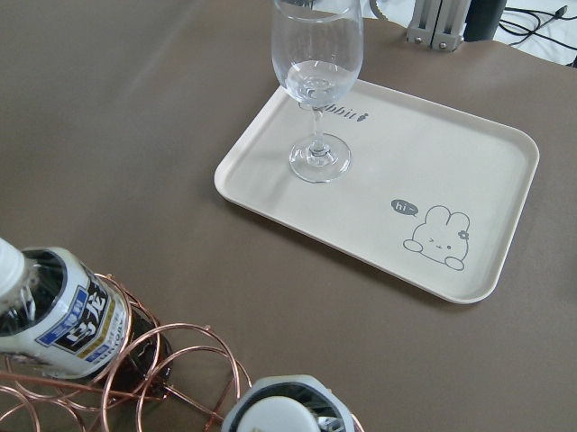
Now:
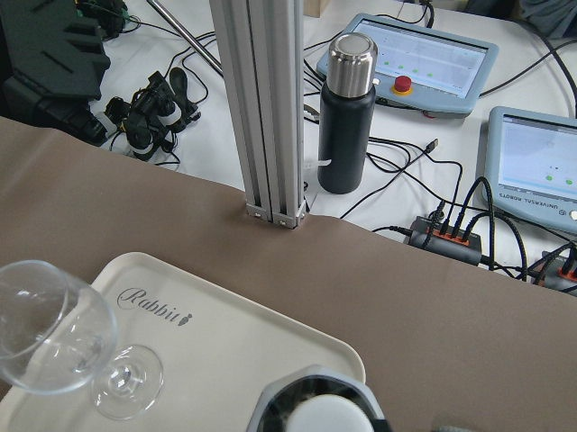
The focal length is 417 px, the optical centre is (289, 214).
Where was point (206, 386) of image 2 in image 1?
[389, 162]
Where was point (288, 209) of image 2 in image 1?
[453, 28]
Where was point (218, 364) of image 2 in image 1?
[398, 147]
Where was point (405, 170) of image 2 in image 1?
[535, 32]
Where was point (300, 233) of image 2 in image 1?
[459, 55]
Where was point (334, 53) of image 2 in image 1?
out of view
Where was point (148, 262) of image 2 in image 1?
hidden
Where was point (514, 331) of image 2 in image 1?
out of view
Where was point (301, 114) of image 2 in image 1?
out of view
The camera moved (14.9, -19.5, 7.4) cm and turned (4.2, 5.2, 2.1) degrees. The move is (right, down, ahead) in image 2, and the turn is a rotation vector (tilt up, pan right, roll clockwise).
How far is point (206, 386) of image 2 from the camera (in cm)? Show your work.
Match in image 1: (389, 162)
Lens distortion: small
Corrected for the turn = (389, 162) rotated by (-4.2, -5.2, -2.1) degrees = (348, 191)
Disparity in y = 191 − 386 = -195 px
Pixels from centre = 191 − 214 = -23 px
Depth = (focal length × move down − pixels from centre × move ahead) / disparity = (417 × (-19.5) − (-23) × 7.4) / (-195) = (-8131.5 − (-170.2)) / (-195) = -7961.3 / (-195) = 40.8 cm
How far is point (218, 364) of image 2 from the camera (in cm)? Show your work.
Match in image 1: (398, 147)
Lens distortion: small
Corrected for the turn = (398, 147) rotated by (-4.2, -5.2, -2.1) degrees = (356, 176)
Disparity in y = 176 − 364 = -188 px
Pixels from centre = 176 − 214 = -38 px
Depth = (focal length × move down − pixels from centre × move ahead) / disparity = (417 × (-19.5) − (-38) × 7.4) / (-188) = (-8131.5 − (-281.2)) / (-188) = -7850.3 / (-188) = 41.8 cm
